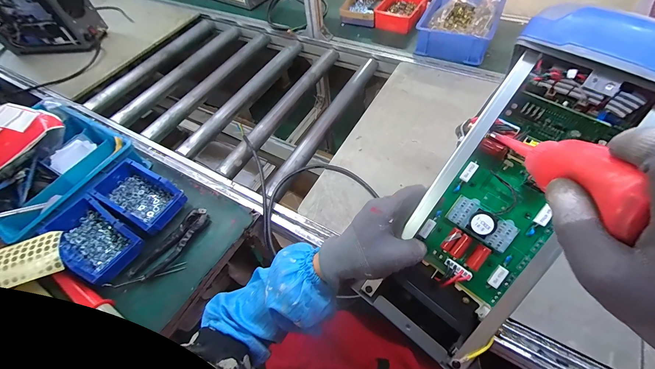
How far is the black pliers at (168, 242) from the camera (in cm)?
55.4
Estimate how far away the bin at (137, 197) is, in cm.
59.3
